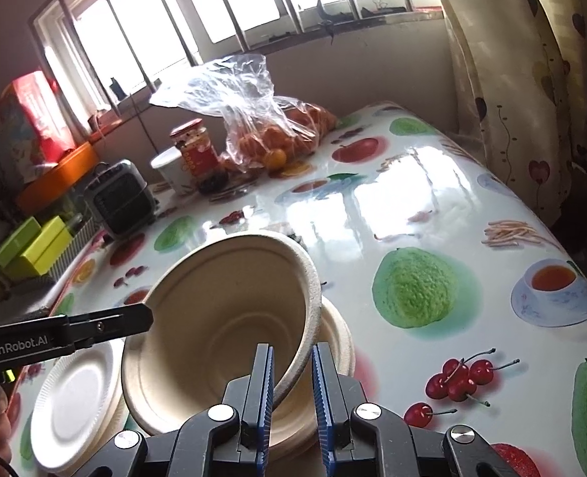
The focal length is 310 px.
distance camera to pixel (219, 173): 55.2 cm
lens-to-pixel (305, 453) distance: 16.2 cm
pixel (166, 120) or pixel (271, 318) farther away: pixel (166, 120)
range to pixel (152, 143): 79.5 cm
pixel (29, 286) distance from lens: 58.9 cm
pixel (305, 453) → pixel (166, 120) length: 83.9 cm
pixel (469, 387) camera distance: 15.8 cm
